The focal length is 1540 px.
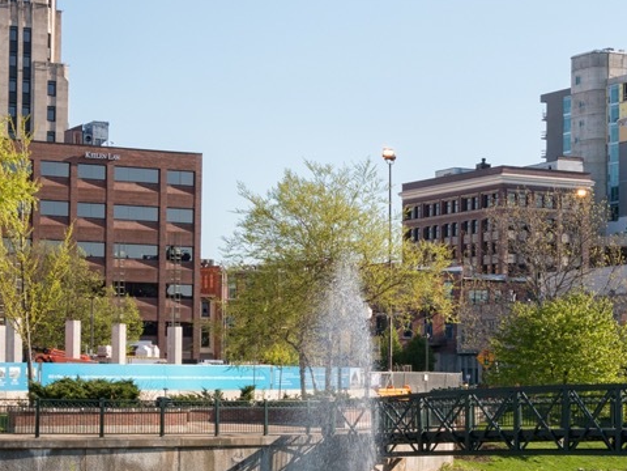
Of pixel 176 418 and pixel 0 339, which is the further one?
pixel 0 339

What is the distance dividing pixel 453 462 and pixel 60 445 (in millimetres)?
19895

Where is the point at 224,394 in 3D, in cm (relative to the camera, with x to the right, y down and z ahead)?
(-399, 710, 6909)

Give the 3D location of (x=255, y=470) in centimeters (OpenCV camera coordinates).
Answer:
(-208, 838, 5503)

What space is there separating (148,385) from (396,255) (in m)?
12.9

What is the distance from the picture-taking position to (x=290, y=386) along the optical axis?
76.3 metres

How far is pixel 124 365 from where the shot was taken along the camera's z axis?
2827 inches

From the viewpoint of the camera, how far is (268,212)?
71700 mm

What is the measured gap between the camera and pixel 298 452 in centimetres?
5602

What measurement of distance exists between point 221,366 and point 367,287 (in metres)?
8.93

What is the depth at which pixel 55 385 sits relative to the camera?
190ft

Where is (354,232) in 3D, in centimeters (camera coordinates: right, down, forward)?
(190, -14, 7112)

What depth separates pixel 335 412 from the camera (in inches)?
2290

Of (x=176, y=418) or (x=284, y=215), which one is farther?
(x=284, y=215)

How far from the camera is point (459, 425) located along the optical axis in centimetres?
6288

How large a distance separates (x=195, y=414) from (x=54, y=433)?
5660 millimetres

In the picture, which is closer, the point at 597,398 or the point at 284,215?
the point at 597,398

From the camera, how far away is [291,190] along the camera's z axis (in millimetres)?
71811

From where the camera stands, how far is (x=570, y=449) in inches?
1944

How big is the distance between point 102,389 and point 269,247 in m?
15.4

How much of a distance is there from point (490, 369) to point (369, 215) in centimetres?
1147
